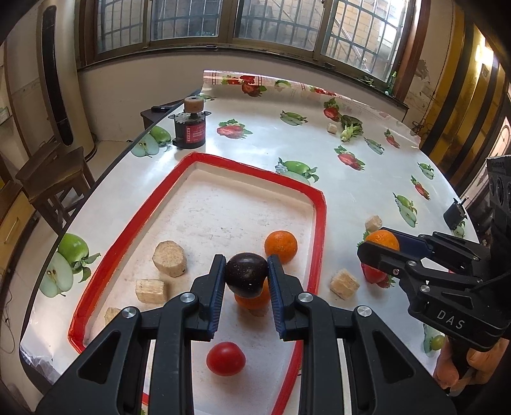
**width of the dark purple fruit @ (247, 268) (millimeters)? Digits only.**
24

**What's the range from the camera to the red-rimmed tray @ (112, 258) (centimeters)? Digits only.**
16.7

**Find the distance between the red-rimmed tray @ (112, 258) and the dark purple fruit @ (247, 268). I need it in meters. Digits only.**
0.153

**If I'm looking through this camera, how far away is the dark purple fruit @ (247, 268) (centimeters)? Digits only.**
10.8

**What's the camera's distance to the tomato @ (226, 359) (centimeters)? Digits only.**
12.3

